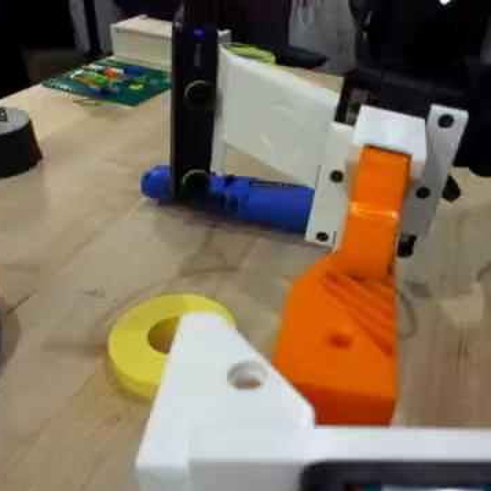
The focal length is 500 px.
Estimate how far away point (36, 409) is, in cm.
31.6
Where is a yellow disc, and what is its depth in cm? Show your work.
Pixel: (142, 332)
Opposite edges: (115, 375), (203, 299)
Size in pixels = √((203 − 115)² + (375 − 299)²) = 116 px
Real size ≈ 8.5 cm
Distance from the camera = focal length × real size / size in pixels = 500 × 8.5 / 116 = 36.6 cm
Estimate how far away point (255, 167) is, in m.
0.613
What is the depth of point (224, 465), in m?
0.100
